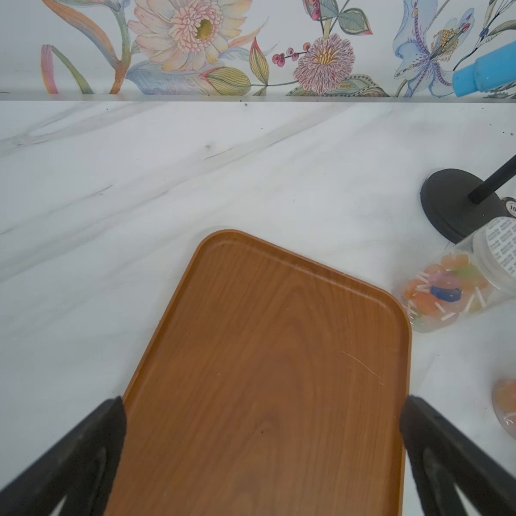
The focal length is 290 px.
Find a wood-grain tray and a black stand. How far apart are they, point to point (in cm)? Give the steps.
Wood-grain tray: at (269, 385), depth ≈ 24.3 cm
Black stand: at (462, 203), depth ≈ 36.1 cm
Difference in the image plane ≈ 29.2 cm
Depth difference = 36.1 − 24.3 = 11.8 cm
Total distance = √(difference in the image plane² + depth difference²) = √(29.2² + 11.8²) = 31.5 cm
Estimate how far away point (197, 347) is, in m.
0.246
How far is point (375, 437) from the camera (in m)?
0.241
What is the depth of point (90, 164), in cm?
31.1
